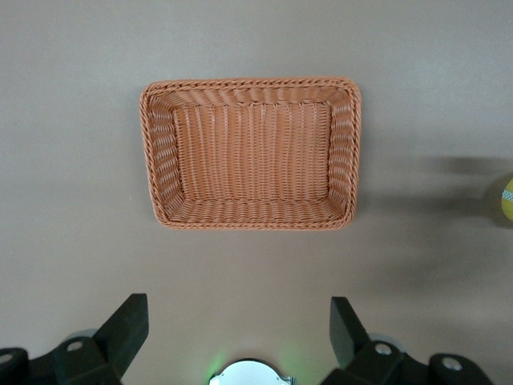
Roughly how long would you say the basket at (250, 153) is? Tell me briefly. 34.7 centimeters or so.
